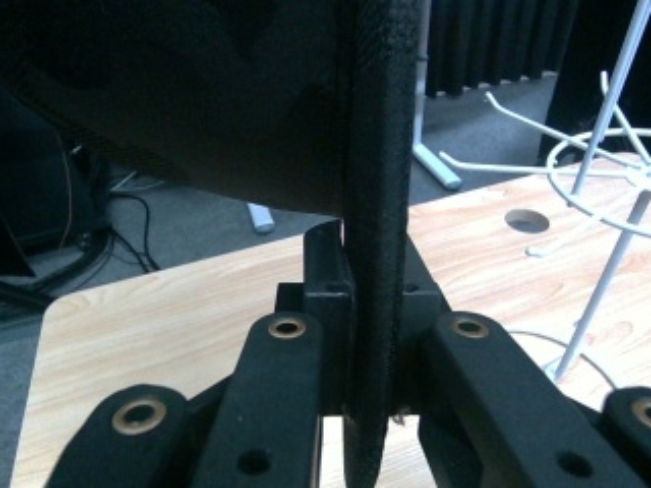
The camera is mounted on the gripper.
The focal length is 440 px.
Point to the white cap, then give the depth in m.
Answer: not visible
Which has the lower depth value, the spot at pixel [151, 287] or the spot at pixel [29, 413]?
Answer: spot at pixel [29, 413]
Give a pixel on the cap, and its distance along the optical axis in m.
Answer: [379, 204], 0.068 m
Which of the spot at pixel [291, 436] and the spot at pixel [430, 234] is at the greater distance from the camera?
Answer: spot at pixel [430, 234]
